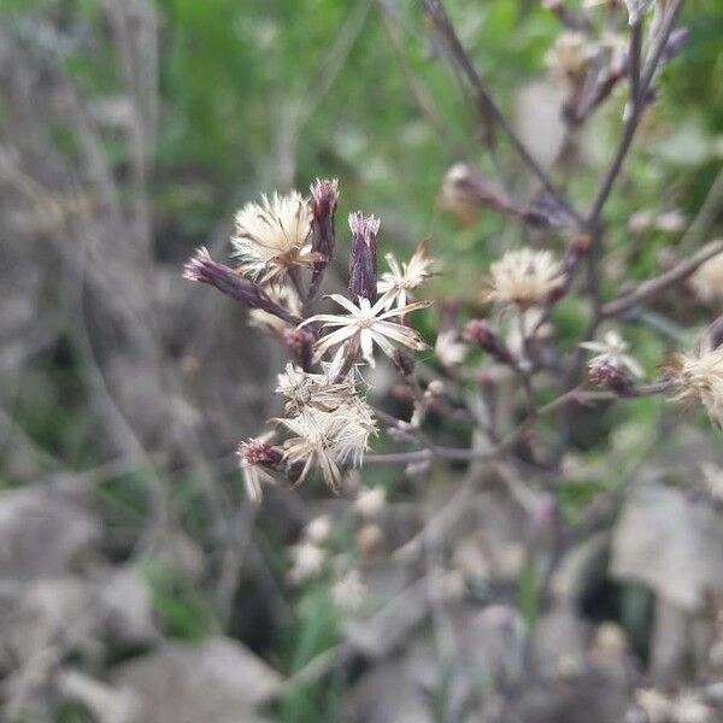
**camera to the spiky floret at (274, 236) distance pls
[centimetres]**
It's about 13.8cm away.

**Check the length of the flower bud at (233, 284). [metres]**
About 0.013m.

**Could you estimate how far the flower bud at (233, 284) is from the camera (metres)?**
It's 0.138m away.

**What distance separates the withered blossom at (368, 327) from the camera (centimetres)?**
About 13.2cm.

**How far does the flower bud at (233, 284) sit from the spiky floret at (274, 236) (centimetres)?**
approx 0.6cm

